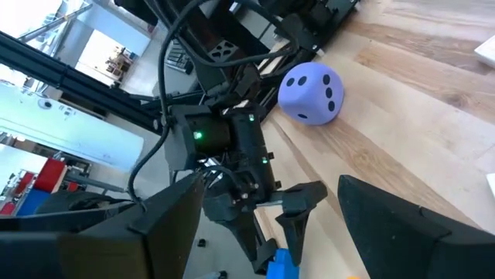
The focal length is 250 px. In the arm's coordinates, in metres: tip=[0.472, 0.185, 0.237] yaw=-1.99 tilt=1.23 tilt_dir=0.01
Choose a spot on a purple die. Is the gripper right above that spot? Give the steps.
Purple die: pixel (311, 92)
Going straight down, the gripper lands at: (457, 266)
Error right in the picture ≈ -0.066 m
Error up in the picture ≈ 0.243 m
Picture right, in the arm's axes = (cos(yaw), sin(yaw)) = (cos(-1.99), sin(-1.99)) = (-0.407, -0.913)
Picture up, in the arm's axes = (-sin(yaw), cos(yaw)) = (0.913, -0.407)
Move = error right * picture right + error up * picture up = -0.066 * (-0.407, -0.913) + 0.243 * (0.913, -0.407) = (0.249, -0.039) m
Target = tip + move = (0.472, 0.185) + (0.249, -0.039) = (0.721, 0.146) m
Distance to move = sqrt(0.249^2 + (-0.039)^2) = 0.252 m
Lined up (within 0.02 m)? 0.252 >= 0.02, so no
